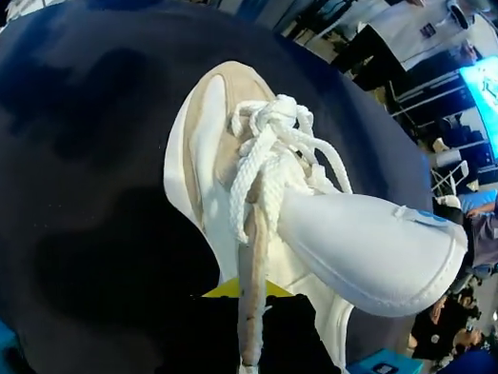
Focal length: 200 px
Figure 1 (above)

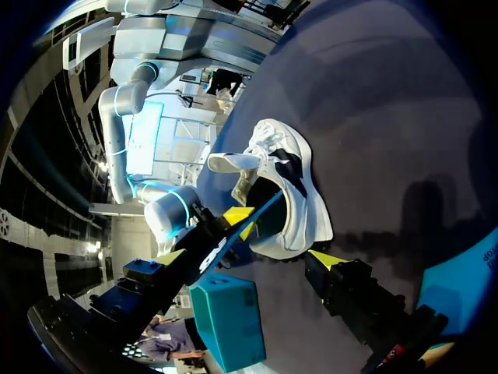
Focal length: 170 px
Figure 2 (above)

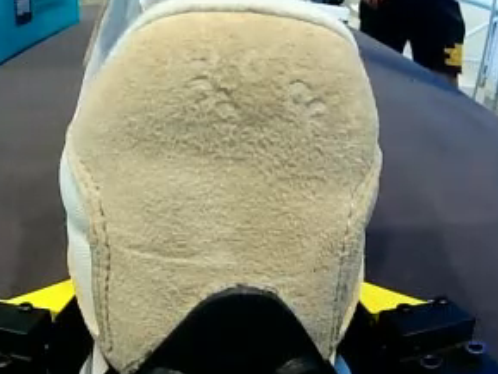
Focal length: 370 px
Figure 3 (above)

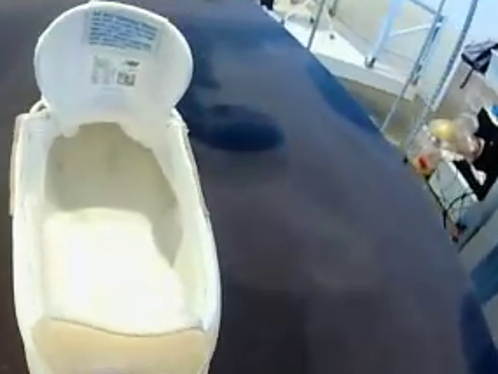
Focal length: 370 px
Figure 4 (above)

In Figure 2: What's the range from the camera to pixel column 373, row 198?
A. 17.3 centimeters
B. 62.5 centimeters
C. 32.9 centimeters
A. 17.3 centimeters
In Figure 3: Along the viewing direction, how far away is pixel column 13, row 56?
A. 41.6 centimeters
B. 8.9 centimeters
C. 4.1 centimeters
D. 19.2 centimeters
A. 41.6 centimeters
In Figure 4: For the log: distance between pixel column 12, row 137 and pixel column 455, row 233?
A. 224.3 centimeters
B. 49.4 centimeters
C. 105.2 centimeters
A. 224.3 centimeters
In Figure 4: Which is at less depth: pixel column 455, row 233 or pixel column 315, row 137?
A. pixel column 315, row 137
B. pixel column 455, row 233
A. pixel column 315, row 137
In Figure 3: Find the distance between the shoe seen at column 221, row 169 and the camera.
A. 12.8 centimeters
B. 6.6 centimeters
B. 6.6 centimeters
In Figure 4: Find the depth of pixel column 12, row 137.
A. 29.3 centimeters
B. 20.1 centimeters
A. 29.3 centimeters
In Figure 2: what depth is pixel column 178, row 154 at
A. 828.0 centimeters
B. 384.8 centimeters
B. 384.8 centimeters
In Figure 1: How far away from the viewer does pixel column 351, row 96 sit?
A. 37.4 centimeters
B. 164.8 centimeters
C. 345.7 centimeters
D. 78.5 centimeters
A. 37.4 centimeters
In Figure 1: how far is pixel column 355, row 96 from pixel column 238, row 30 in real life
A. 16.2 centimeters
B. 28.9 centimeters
B. 28.9 centimeters
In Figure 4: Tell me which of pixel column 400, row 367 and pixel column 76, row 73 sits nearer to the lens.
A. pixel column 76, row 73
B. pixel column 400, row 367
A. pixel column 76, row 73
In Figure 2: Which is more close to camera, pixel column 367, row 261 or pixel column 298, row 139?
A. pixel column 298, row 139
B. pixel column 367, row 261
B. pixel column 367, row 261
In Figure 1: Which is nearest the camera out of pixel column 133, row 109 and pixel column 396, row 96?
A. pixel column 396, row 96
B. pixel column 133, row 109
B. pixel column 133, row 109
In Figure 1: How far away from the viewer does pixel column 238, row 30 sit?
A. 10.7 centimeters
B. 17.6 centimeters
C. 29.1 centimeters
C. 29.1 centimeters
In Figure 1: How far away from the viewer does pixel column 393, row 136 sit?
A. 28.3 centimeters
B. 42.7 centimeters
B. 42.7 centimeters
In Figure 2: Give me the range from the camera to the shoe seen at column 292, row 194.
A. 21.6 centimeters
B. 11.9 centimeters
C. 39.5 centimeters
A. 21.6 centimeters
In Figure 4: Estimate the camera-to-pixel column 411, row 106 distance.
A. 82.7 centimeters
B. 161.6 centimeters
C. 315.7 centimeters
C. 315.7 centimeters
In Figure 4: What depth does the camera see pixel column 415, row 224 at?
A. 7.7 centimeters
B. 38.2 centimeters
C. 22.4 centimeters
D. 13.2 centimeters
B. 38.2 centimeters
